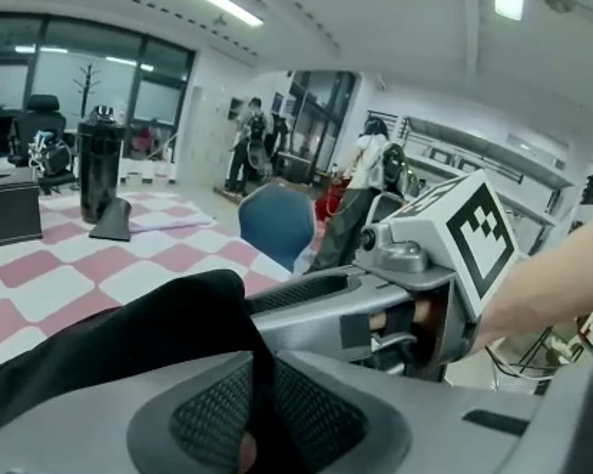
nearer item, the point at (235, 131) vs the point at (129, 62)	The point at (129, 62)
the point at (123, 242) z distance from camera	29 centimeters
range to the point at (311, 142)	462 centimeters
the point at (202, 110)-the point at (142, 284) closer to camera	The point at (142, 284)
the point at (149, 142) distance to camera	298 centimeters
